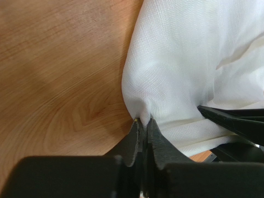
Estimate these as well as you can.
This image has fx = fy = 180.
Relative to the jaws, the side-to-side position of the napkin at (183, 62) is 0.032 m right.
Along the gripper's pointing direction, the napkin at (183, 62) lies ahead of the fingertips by 0.043 m.
